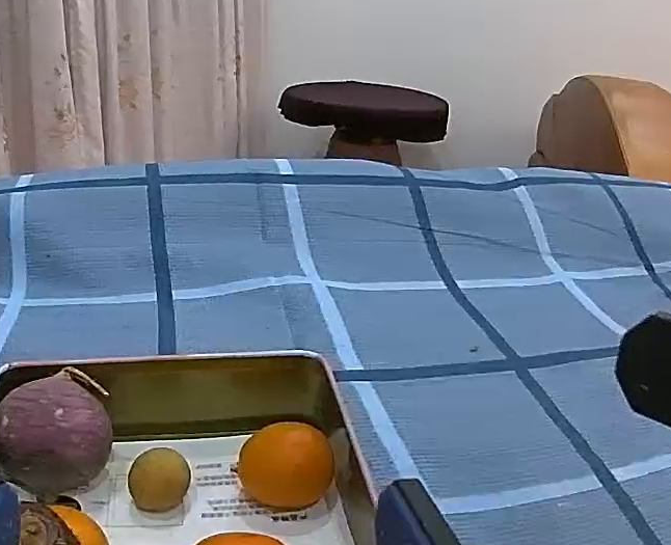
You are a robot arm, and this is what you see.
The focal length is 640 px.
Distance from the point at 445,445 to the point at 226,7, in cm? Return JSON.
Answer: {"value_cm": 224.2}
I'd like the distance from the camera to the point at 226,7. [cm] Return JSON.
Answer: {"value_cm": 222.5}
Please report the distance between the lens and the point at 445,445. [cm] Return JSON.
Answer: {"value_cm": 30.5}
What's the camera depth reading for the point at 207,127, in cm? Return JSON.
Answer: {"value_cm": 226.7}
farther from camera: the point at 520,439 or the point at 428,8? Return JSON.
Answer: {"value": "point at 428,8"}
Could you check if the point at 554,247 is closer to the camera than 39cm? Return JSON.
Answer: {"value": false}
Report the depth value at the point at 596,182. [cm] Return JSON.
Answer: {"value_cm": 57.9}
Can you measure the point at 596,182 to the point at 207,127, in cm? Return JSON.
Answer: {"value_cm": 188.5}
